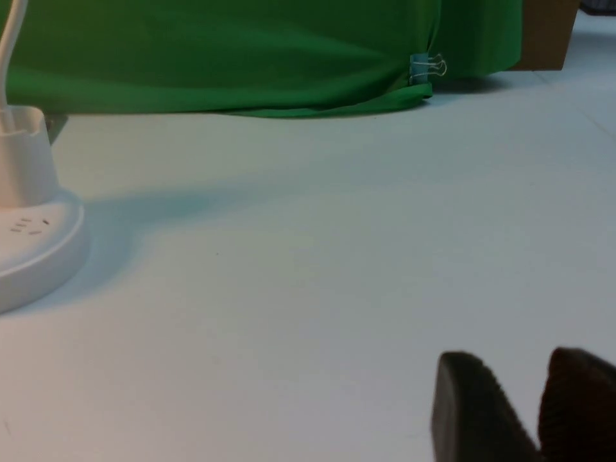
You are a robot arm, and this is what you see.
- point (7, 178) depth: 38.3cm
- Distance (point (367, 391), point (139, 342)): 13.2cm
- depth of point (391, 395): 30.0cm
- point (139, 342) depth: 33.0cm
